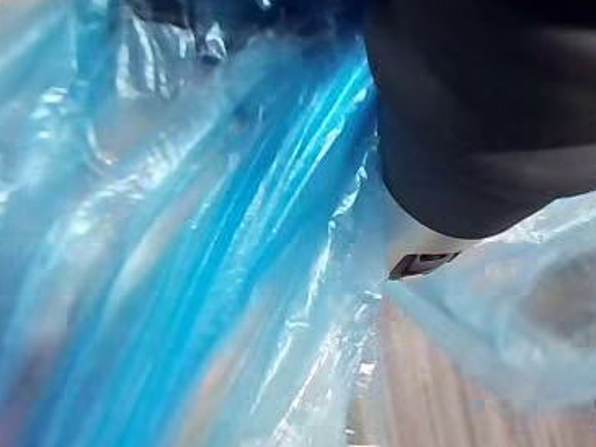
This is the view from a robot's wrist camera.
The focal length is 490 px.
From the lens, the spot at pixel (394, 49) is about 0.062 m away.
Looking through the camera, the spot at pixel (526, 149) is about 0.061 m away.
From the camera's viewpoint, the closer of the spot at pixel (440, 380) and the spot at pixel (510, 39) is the spot at pixel (510, 39).
